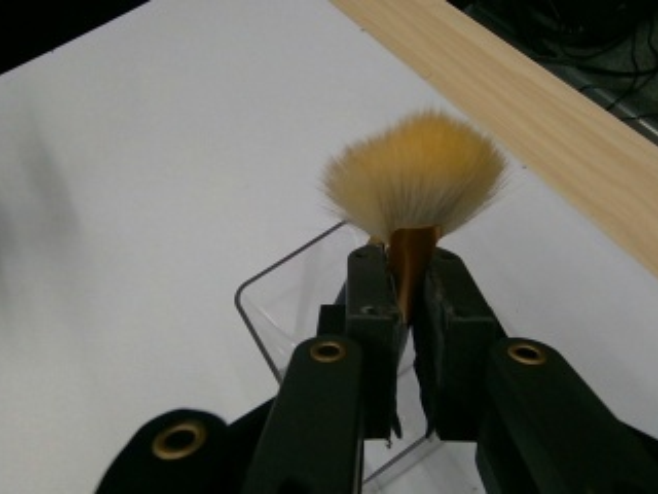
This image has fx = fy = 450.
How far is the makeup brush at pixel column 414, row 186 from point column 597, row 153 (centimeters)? 30.5 centimeters
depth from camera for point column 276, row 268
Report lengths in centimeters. 18.2 centimeters
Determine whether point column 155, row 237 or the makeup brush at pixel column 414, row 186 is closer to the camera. The makeup brush at pixel column 414, row 186
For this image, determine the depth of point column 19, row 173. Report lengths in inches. 15.6 inches
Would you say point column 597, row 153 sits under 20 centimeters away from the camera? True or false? False
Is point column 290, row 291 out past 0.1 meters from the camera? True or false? True
